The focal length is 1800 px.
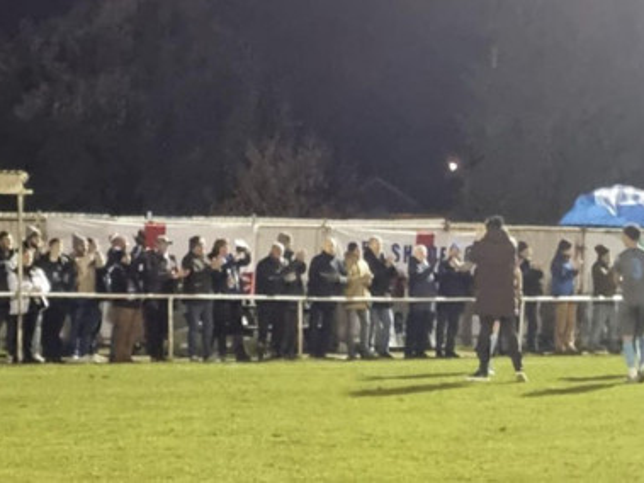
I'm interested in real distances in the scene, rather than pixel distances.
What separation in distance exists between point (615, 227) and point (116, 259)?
11954mm

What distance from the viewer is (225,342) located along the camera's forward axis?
2645 cm

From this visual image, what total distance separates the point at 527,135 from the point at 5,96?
18.6 metres

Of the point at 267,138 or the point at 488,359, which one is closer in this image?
the point at 488,359

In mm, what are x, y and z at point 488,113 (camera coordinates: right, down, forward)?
(5497, -4243, 59266)

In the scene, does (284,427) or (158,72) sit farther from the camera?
(158,72)

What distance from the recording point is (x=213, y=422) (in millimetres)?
15950

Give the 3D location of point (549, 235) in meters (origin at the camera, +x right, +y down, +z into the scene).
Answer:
(4.09, -0.11, 32.14)

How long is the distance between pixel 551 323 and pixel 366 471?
1743 cm

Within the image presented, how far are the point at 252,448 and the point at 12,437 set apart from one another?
6.64 feet

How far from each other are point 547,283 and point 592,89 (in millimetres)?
26342

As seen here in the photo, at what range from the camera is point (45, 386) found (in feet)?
65.2

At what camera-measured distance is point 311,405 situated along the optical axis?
58.0 ft

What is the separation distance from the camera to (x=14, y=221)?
97.4ft

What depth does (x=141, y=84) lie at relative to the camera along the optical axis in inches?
2540

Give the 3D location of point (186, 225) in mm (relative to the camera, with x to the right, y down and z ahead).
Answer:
(-2184, -260, 29194)

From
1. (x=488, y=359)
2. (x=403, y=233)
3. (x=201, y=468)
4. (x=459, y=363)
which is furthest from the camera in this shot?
(x=403, y=233)

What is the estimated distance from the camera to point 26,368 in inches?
924

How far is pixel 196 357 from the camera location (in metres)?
26.1

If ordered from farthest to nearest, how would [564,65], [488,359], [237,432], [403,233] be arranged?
[564,65] > [403,233] > [488,359] > [237,432]

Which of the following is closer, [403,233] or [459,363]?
[459,363]

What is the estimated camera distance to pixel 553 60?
57.1 metres

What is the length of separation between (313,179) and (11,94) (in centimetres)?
1089
